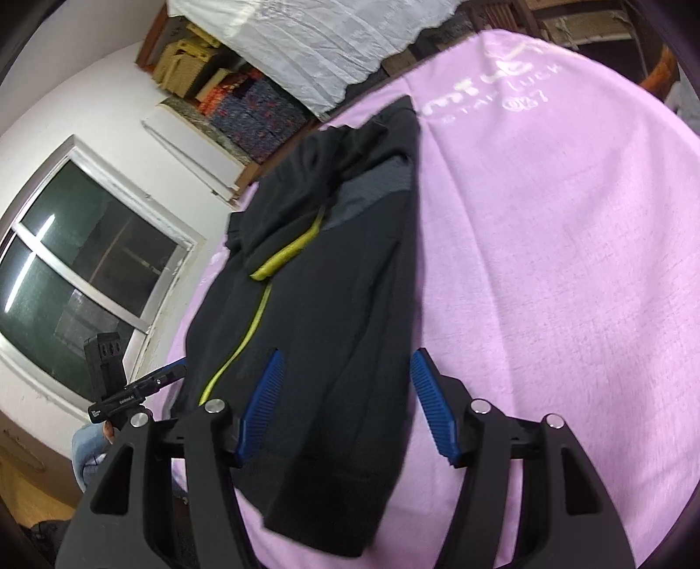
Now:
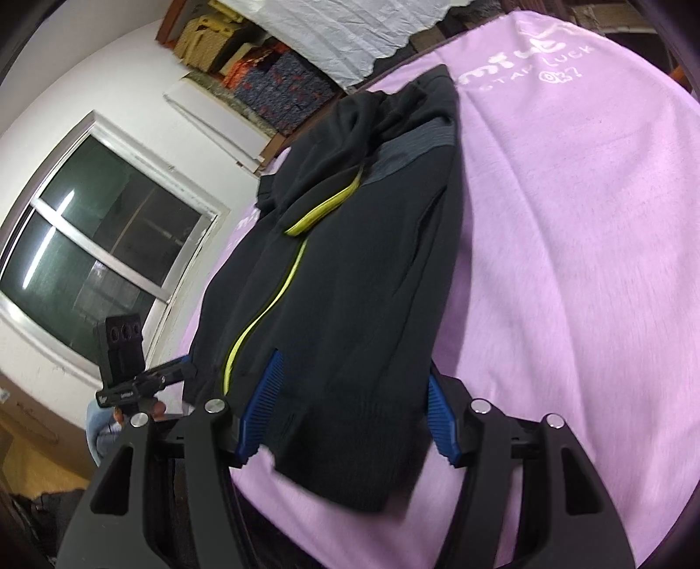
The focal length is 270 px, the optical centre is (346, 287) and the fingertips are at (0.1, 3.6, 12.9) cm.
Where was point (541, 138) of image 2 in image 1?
[500, 176]
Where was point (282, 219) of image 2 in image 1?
[248, 262]
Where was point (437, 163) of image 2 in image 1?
[393, 210]
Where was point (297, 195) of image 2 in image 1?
[261, 239]
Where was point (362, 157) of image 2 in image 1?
[322, 199]
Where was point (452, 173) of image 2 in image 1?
[407, 222]
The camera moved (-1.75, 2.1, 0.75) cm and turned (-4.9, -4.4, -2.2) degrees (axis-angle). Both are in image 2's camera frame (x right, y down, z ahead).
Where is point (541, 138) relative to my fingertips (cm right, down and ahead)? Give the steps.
Match in image 1: (500, 176)
Lens distortion: too large to triangulate
Estimated depth ≈ 13.7 cm
Right of the camera ≈ 14.5 cm
Down from the camera ≈ -11.1 cm
From the fingertips = (right, down, depth) - fingertips = (14.5, -11.1, 13.7) - (0.1, 3.6, 12.9) = (14.4, -14.7, 0.8) cm
Would the fingertips close on that exact spot? no
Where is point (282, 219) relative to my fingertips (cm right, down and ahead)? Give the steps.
Match in image 1: (248, 262)
Lens distortion: too large to triangulate
Estimated depth ≈ 29.9 cm
Right of the camera ≈ -7.4 cm
Down from the camera ≈ -8.0 cm
From the fingertips = (right, down, depth) - fingertips = (-7.4, -8.0, 29.9) - (0.1, 3.6, 12.9) = (-7.5, -11.6, 17.0) cm
Would the fingertips close on that exact spot? no
